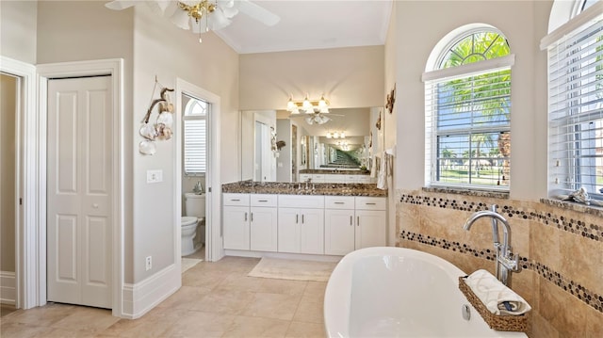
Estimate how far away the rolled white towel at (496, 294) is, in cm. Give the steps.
Endpoints: (469, 274), (521, 315)
True size ~ 32.3 cm
Apparent size = sqrt((521 - 469)**2 + (315 - 274)**2) = 66 px
Focal length ~ 290 px
Depth = focal length * true size / apparent size = 290 * 32.3 / 66 = 141.9 cm
